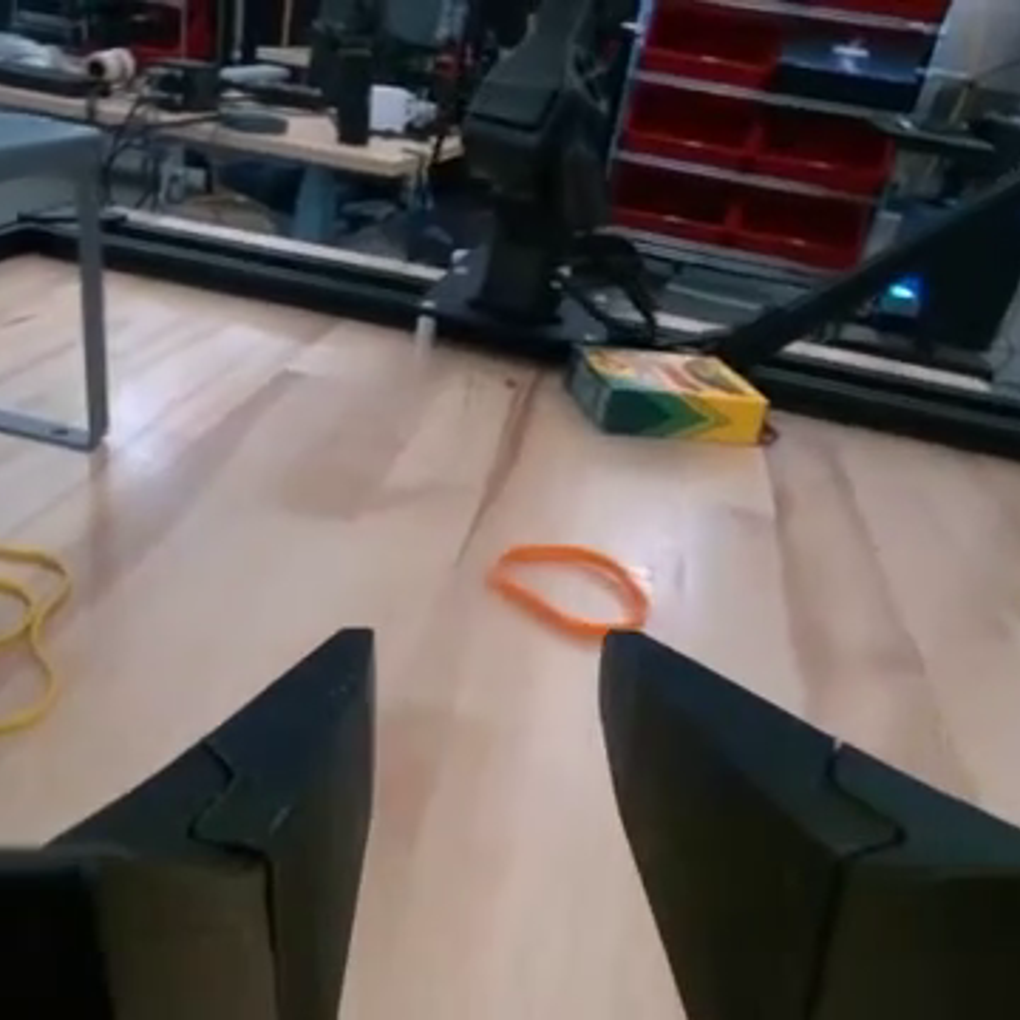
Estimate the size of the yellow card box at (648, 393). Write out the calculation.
Actual size ≈ 11.0 cm
Edge pixels: (570, 386), (765, 404)
Size in pixels = √((765 - 570)² + (404 - 386)²) = 196 px
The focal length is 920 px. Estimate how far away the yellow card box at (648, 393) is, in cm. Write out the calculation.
Depth = focal length · actual size / size in pixels = 920 · 11.0 / 196 = 51.6 cm
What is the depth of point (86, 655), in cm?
29.3
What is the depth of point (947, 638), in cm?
37.2
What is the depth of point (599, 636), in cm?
34.0
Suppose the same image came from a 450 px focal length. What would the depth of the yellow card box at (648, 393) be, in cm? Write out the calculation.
Depth = focal length · actual size / size in pixels = 450 · 11.0 / 196 = 25.3 cm
